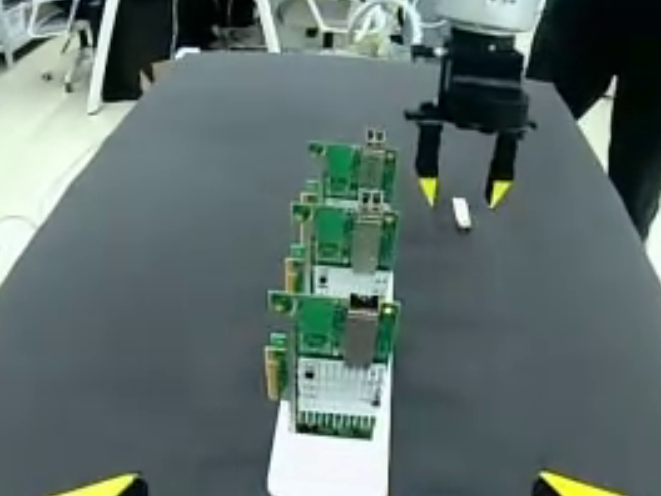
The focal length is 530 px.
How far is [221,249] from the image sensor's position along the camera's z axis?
50.6cm

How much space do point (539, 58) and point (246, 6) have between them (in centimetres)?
216.6

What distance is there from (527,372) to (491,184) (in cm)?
21.4

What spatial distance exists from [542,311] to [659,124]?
3.288 feet

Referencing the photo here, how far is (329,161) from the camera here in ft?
1.219

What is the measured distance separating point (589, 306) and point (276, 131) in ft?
1.443

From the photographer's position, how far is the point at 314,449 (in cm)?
34.4

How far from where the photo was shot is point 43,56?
3211mm

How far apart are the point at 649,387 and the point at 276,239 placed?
372mm

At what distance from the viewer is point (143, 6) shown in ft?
7.453

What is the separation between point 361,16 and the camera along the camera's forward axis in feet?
8.302

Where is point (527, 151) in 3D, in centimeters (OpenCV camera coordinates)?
(25.9, -13.3, 66.6)

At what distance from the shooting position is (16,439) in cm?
33.8

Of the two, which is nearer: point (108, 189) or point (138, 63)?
point (108, 189)

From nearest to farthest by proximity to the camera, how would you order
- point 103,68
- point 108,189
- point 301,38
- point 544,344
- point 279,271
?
point 544,344
point 279,271
point 108,189
point 103,68
point 301,38

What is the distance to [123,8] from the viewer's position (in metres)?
2.270

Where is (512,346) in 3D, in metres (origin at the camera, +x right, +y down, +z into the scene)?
(0.150, 0.081, 0.417)

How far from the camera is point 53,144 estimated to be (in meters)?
2.238

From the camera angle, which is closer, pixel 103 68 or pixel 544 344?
pixel 544 344

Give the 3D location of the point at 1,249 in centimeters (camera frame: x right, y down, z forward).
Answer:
(-120.6, -2.4, 167.5)

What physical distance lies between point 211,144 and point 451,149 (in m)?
0.305

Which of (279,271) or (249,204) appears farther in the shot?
(249,204)

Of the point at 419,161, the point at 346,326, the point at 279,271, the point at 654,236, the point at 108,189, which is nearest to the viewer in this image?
the point at 346,326
